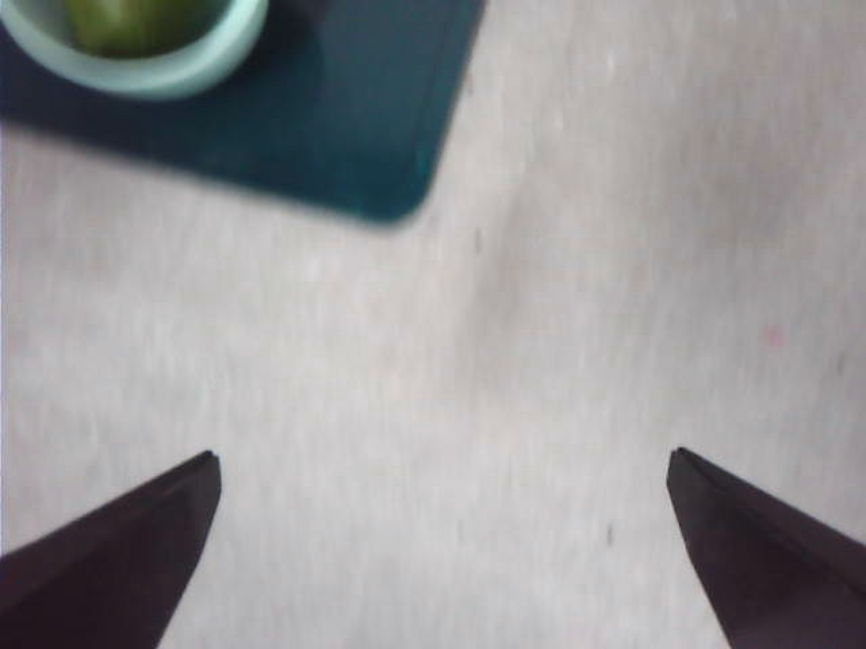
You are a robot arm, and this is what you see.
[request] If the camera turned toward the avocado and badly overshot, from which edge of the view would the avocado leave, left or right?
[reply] Right.
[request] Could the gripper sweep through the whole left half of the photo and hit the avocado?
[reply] Yes.
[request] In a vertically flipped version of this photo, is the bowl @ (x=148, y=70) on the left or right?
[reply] Left.
